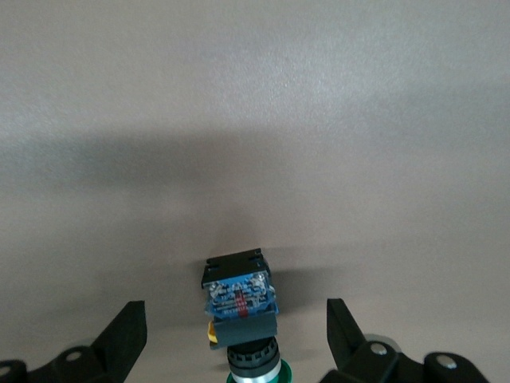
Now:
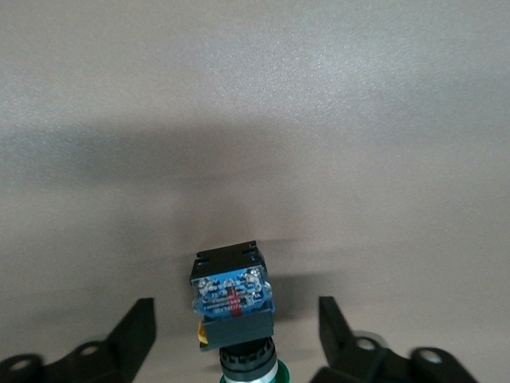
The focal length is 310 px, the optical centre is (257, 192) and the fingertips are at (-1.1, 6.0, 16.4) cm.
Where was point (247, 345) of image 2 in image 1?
[253, 343]
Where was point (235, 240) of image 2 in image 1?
[242, 247]
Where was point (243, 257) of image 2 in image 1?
[249, 263]
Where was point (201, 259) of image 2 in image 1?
[211, 265]
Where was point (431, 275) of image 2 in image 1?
[430, 272]
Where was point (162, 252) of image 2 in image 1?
[174, 258]
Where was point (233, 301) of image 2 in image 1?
[240, 303]
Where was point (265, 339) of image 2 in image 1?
[269, 338]
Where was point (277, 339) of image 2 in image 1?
[280, 338]
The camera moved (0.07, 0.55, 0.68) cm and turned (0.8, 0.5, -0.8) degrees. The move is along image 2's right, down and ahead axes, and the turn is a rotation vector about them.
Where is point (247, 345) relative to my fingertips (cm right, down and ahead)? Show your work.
In image 1: (253, 343)
Lens distortion: small
Without the rotation = (253, 343) rotated by (-0.8, -0.5, 0.8) degrees = (248, 348)
Shift in y = 348 − 345 = 3 px, too small to triangulate
Depth by eye ≈ 14.4 cm
Right of the camera = (x − centre x) × depth / focal length = (247 − 257) × 14.4 / 310 = -0.5 cm
Down from the camera = (y − centre y) × depth / focal length = (345 − 192) × 14.4 / 310 = 7.1 cm
Offset = (right, down, depth) − fingertips = (-0.5, 7.1, 14.4) − (-1.1, 6.0, 16.4) = (0.6, 1.1, -2.0) cm
Would the fingertips close on that exact spot? yes
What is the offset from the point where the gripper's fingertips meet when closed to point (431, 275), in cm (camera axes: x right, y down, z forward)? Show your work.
In image 1: (430, 272)
Lens distortion: small
Without the rotation = (430, 272) rotated by (-0.8, -0.5, 0.8) degrees = (426, 279)
Shift in x = 426 − 431 = -5 px, too small to triangulate
Depth by eye ≈ 17.1 cm
Right of the camera ≈ 9.8 cm
Down from the camera ≈ 4.6 cm
Offset = (right, down, depth) − fingertips = (9.8, 4.6, 17.1) − (-1.1, 6.0, 16.4) = (10.9, -1.4, 0.7) cm
Would the fingertips close on that exact spot? no
